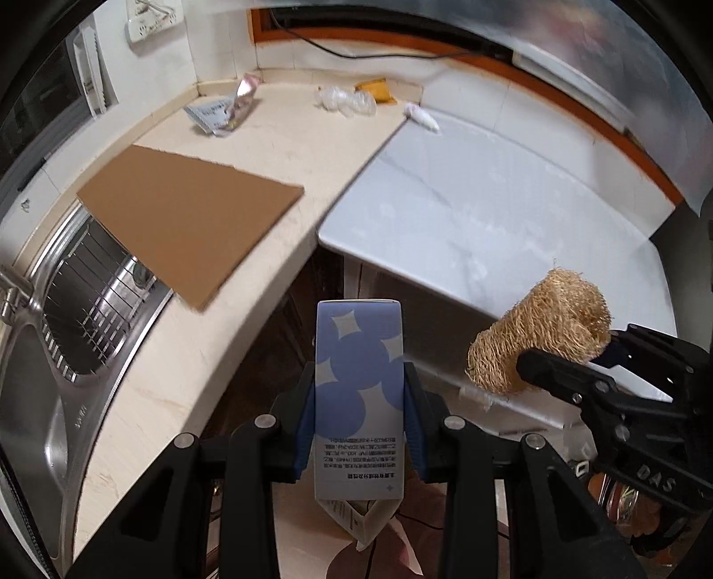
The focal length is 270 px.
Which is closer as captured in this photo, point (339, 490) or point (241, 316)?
point (339, 490)

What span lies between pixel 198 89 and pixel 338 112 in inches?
16.65

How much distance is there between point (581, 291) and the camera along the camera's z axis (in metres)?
0.10

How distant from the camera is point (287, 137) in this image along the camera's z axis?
327mm

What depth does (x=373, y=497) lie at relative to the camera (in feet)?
0.28

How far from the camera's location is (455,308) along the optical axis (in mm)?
232

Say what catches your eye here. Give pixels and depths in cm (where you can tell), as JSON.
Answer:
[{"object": "brown cardboard sheet", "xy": [187, 218], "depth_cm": 24.7}, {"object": "counter", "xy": [147, 392], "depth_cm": 17.2}, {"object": "small white tube", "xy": [421, 118], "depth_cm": 34.7}, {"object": "yellow packet", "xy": [377, 89], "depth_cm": 36.9}, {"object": "silver wrapper", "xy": [227, 112], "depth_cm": 36.2}, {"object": "steel sink", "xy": [54, 339]}]

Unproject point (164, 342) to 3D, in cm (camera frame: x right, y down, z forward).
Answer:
(-16.1, 3.4, 19.2)

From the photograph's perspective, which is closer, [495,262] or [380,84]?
[495,262]

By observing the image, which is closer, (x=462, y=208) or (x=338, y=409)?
(x=338, y=409)

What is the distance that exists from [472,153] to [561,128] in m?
0.20

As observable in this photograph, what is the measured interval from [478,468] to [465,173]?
0.35 meters

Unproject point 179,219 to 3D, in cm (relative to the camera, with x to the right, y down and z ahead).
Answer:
(-19.1, -9.1, 24.7)

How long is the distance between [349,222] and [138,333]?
0.23m

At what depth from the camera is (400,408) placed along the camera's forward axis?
93 mm

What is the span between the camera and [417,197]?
27.8 centimetres

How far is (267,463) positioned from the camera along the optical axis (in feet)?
0.20

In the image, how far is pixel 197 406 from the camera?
0.589 ft
